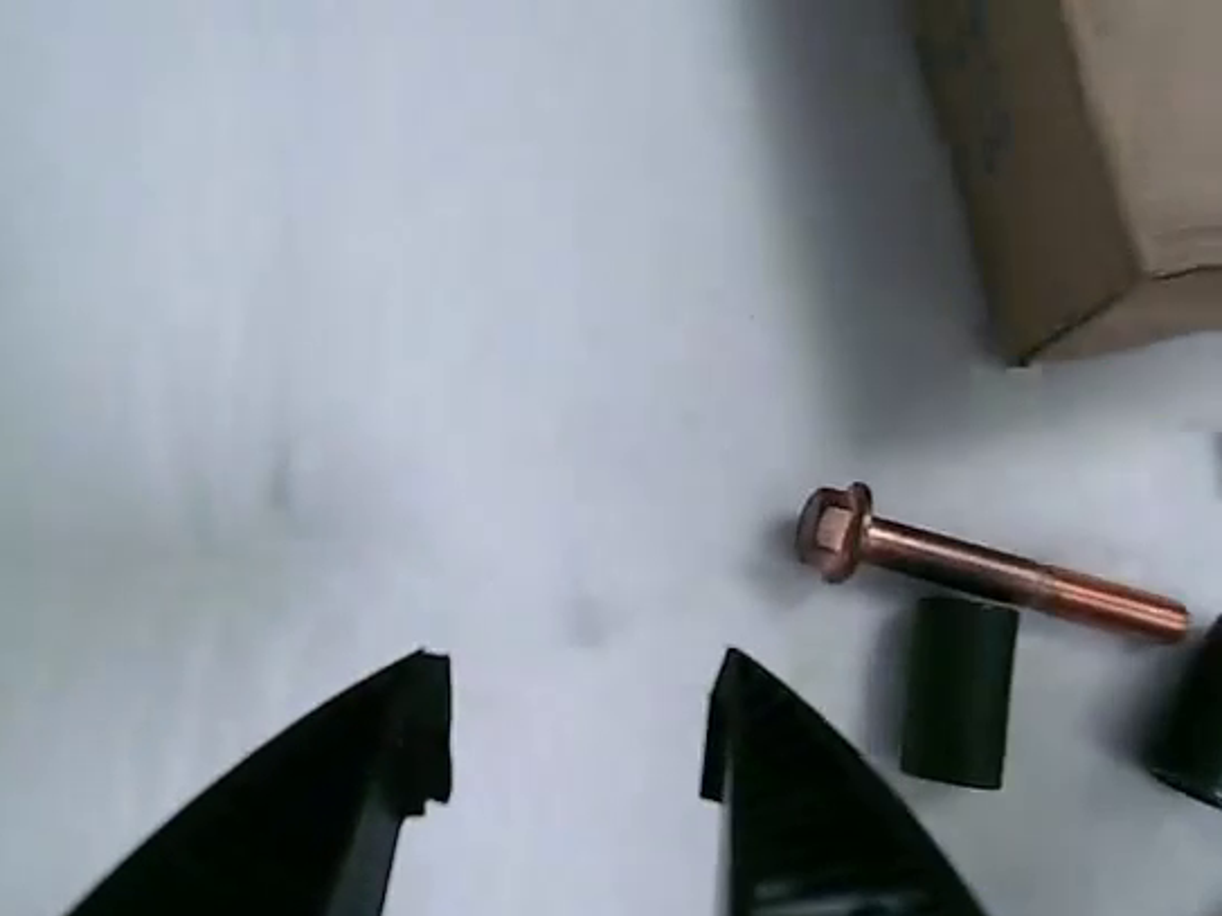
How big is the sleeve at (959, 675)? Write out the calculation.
Physical size ≈ 3.4 cm
Edges: (949, 783), (966, 600)
Apparent size = √((966 - 949)² + (783 - 600)²) = 184 px
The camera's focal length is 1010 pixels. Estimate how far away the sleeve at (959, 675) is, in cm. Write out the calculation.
Depth = focal length · physical size / apparent size = 1010 · 3.4 / 184 = 18.7 cm
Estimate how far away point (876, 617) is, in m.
0.206
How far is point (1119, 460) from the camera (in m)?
0.207
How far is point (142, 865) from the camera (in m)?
0.093
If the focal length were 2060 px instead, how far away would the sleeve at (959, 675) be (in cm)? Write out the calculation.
Depth = focal length · physical size / apparent size = 2060 · 3.4 / 184 = 38.1 cm
